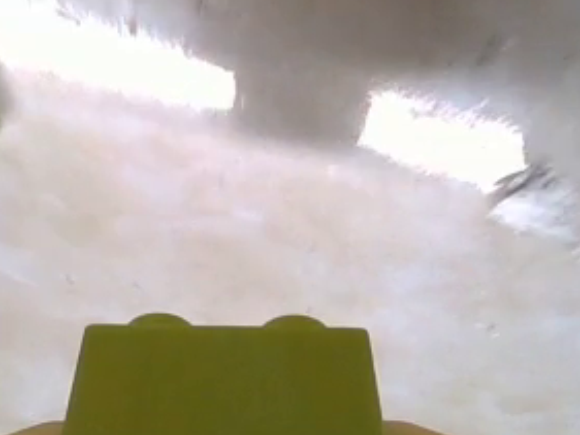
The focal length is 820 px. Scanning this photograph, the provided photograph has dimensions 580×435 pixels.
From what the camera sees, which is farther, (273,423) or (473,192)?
(473,192)

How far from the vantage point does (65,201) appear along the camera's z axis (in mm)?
150

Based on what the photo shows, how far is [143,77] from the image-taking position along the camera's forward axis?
134 millimetres

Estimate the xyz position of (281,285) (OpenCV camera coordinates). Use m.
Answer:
(-0.002, 0.013, 0.156)

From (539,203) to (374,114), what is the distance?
0.032 m

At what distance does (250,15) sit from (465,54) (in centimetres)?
3.4

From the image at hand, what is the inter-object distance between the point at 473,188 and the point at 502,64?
0.90 inches

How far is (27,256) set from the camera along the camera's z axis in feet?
0.519

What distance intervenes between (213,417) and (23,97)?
81 millimetres

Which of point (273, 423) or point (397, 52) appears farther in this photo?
point (397, 52)

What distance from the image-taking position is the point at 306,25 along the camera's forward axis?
0.416 feet

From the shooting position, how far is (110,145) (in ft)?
0.467

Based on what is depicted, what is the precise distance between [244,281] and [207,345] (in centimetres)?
6.9

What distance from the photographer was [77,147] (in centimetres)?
14.3

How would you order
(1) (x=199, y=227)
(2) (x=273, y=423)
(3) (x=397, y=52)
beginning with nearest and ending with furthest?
(2) (x=273, y=423)
(3) (x=397, y=52)
(1) (x=199, y=227)

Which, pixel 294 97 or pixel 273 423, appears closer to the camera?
pixel 273 423

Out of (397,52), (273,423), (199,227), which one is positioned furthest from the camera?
(199,227)

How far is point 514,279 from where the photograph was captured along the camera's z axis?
0.493ft

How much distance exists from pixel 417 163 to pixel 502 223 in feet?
0.062

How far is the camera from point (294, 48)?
0.424ft

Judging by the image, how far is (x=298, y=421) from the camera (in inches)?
3.19

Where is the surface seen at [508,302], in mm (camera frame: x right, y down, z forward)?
(39, 15, 153)

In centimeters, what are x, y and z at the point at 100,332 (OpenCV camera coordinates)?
(-2.0, 1.2, 8.7)
